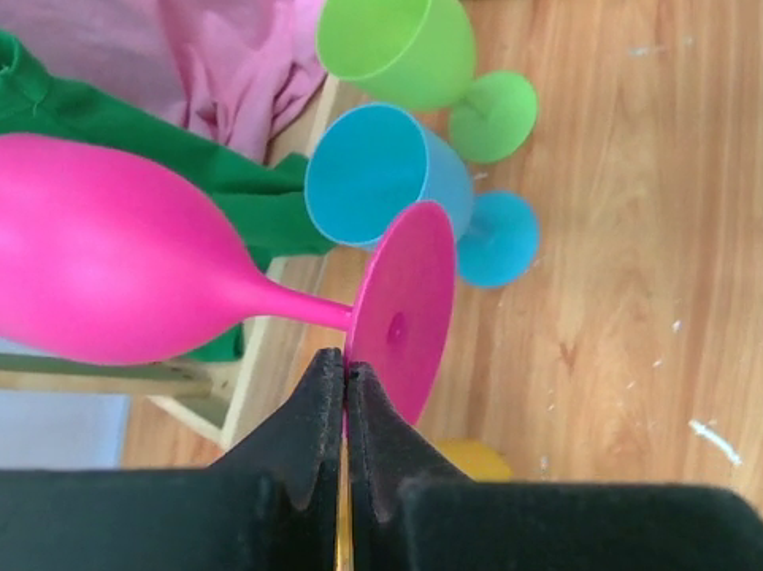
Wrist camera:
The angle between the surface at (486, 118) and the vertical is 89°.
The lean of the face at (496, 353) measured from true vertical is 90°.
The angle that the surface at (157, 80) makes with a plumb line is 9°.
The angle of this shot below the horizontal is 54°.
